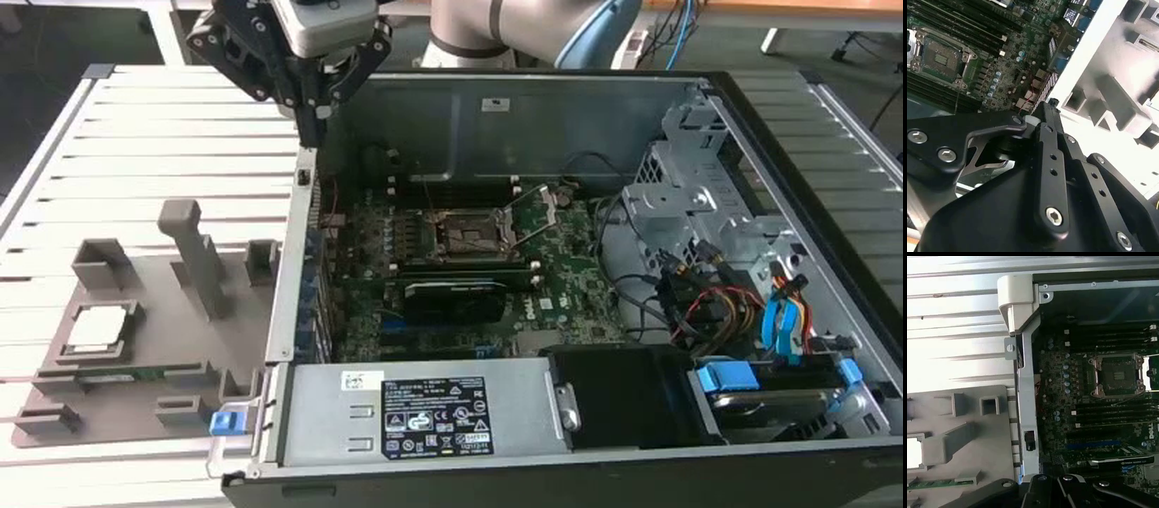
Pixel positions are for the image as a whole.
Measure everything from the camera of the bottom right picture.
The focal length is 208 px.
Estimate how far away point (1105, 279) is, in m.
0.21
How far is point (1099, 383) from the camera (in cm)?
35.7
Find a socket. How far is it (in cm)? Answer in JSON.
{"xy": [1117, 375], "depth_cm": 35.9}
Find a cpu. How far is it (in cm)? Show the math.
Position in the image: (909, 453)
Edges: (907, 438), (909, 468)
Size in pixels = sqrt((909 - 907)^2 + (468 - 438)^2) = 30 px
True size: about 5.0 cm
Distance = focal length * true size / size in pixels = 208 * 5.0 / 30 = 34.7 cm
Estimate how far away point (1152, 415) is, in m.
0.36
